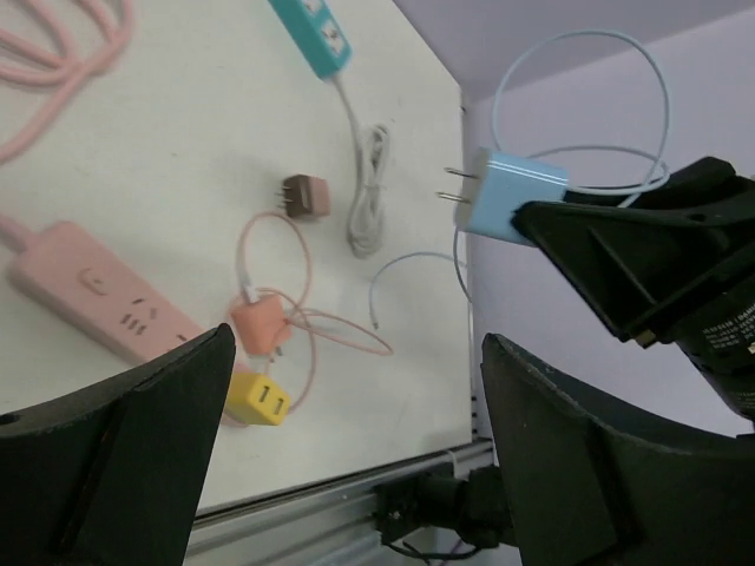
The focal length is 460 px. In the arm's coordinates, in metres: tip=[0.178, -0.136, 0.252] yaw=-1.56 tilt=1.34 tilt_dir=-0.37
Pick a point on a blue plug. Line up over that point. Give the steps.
Blue plug: pixel (504, 182)
Going straight down, the gripper lands at: (25, 365)
Error right in the image ~ 0.080 m
Error up in the image ~ 0.083 m
Image right, in the arm's axes = (cos(yaw), sin(yaw)) = (cos(-1.56), sin(-1.56)) = (0.011, -1.000)
Image up, in the arm's axes = (-sin(yaw), cos(yaw)) = (1.000, 0.011)
Move = error right * image right + error up * image up = 0.080 * (0.011, -1.000) + 0.083 * (1.000, 0.011) = (0.084, -0.079) m
New position = tip + move = (0.178, -0.136) + (0.084, -0.079) = (0.262, -0.215) m
Distance to move = sqrt(0.084**2 + (-0.079)**2) = 0.115 m
Lined up to begin with (within 0.02 m)? 0.115 >= 0.02, so no
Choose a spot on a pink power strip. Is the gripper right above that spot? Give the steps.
Pink power strip: pixel (66, 270)
Going straight down, the gripper lands at: (25, 365)
Error right in the image ~ 0.001 m
Error up in the image ~ 0.055 m
Image right, in the arm's axes = (cos(yaw), sin(yaw)) = (cos(-1.56), sin(-1.56)) = (0.011, -1.000)
Image up, in the arm's axes = (-sin(yaw), cos(yaw)) = (1.000, 0.011)
Move = error right * image right + error up * image up = 0.001 * (0.011, -1.000) + 0.055 * (1.000, 0.011) = (0.055, 0.000) m
New position = tip + move = (0.178, -0.136) + (0.055, 0.000) = (0.233, -0.136) m
Distance to move = sqrt(0.055**2 + 0.000**2) = 0.055 m
Lined up (within 0.02 m)? 0.055 >= 0.02, so no
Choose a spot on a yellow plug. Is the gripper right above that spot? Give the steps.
Yellow plug: pixel (255, 400)
Going straight down, the gripper lands at: (25, 365)
Error right in the image ~ 0.118 m
Error up in the image ~ -0.018 m
Image right, in the arm's axes = (cos(yaw), sin(yaw)) = (cos(-1.56), sin(-1.56)) = (0.011, -1.000)
Image up, in the arm's axes = (-sin(yaw), cos(yaw)) = (1.000, 0.011)
Move = error right * image right + error up * image up = 0.118 * (0.011, -1.000) + (-0.018) * (1.000, 0.011) = (-0.017, -0.118) m
New position = tip + move = (0.178, -0.136) + (-0.017, -0.118) = (0.161, -0.254) m
Distance to move = sqrt((-0.017)**2 + (-0.118)**2) = 0.119 m
Lined up (within 0.02 m)? 0.119 >= 0.02, so no
